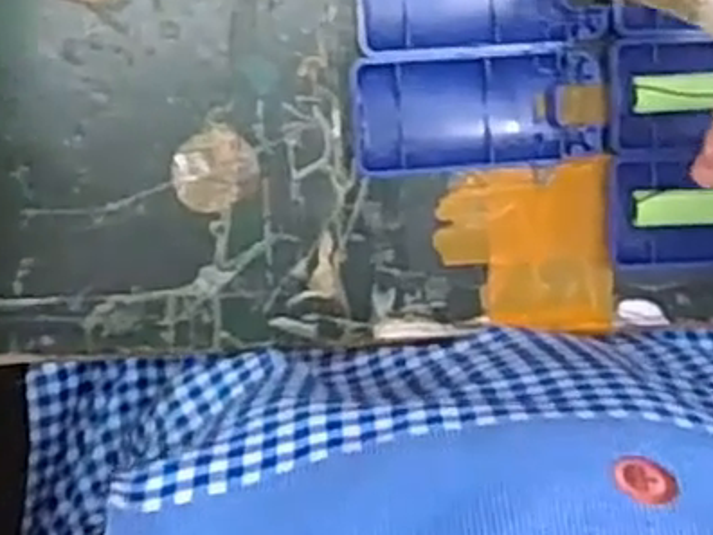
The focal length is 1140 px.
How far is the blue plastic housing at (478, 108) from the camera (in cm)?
44.3
